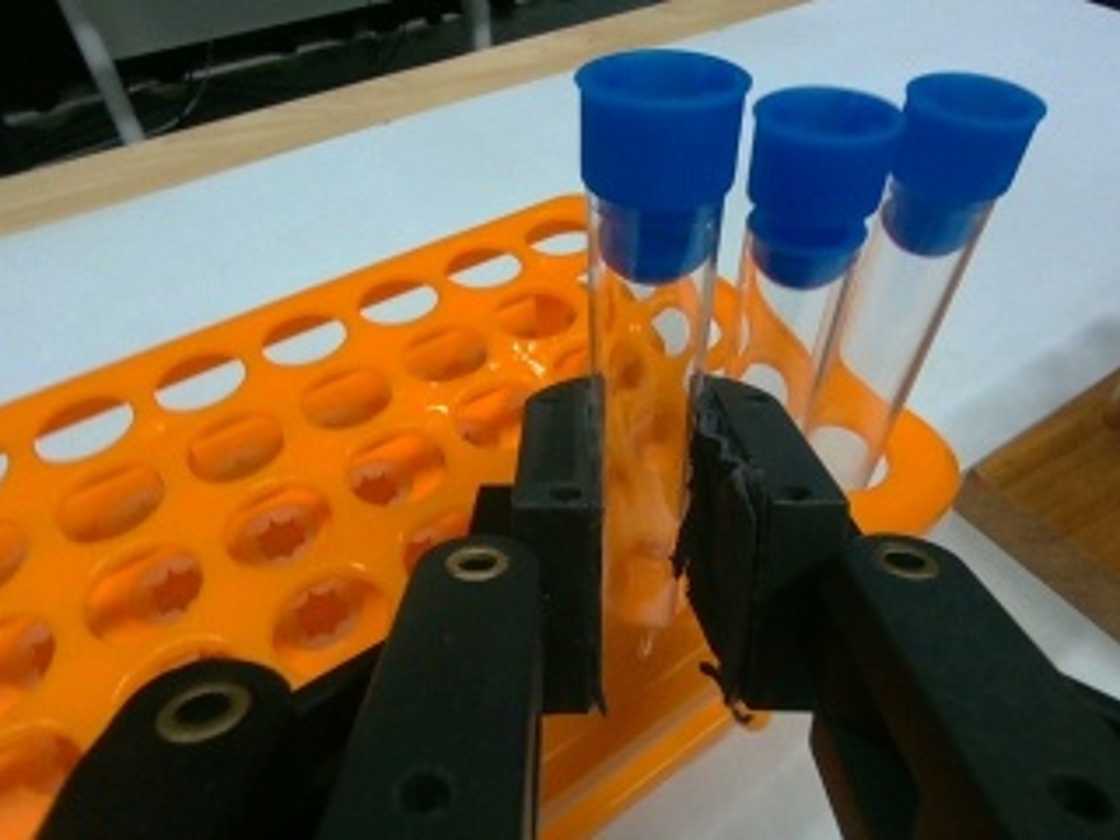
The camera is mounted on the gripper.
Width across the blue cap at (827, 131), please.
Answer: 14 millimeters
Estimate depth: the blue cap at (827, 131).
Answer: 85 millimeters
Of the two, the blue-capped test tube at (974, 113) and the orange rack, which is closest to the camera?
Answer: the blue-capped test tube
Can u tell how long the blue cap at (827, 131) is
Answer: 22 millimeters
